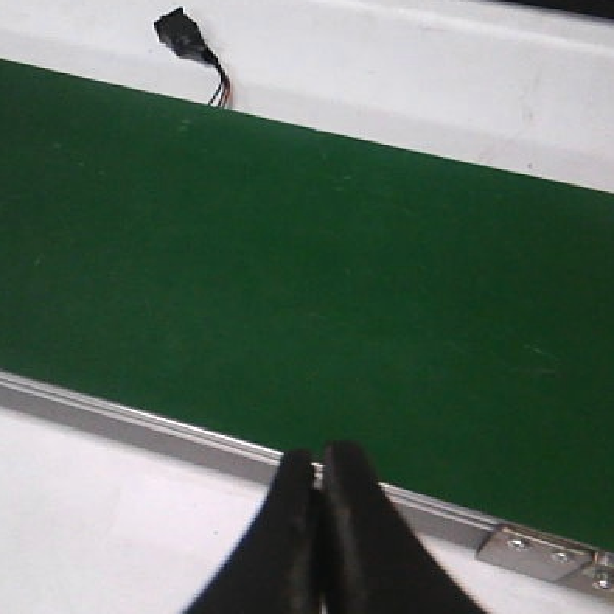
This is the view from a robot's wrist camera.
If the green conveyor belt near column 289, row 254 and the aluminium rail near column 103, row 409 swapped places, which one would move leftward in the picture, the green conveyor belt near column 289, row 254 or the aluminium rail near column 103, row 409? the green conveyor belt
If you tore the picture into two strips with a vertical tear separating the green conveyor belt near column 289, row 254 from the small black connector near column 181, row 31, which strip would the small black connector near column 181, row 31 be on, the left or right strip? left
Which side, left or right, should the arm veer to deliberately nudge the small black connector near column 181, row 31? left
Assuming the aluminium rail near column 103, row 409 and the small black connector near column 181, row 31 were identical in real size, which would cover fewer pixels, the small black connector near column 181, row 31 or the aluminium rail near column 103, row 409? the small black connector
